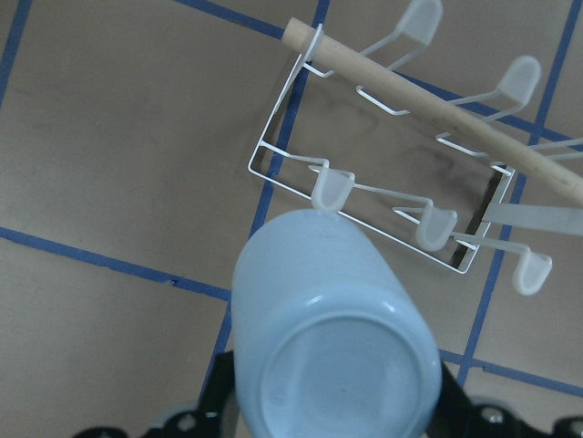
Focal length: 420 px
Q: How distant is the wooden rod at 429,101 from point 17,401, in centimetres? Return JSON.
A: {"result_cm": 41.4}
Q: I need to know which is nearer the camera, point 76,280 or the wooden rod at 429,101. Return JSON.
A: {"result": "wooden rod at 429,101"}
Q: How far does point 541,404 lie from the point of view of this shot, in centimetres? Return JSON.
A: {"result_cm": 43.8}
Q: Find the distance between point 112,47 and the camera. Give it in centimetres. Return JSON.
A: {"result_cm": 36.2}
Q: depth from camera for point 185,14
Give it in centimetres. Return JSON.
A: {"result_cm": 36.7}
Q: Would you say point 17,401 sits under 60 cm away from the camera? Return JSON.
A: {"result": true}
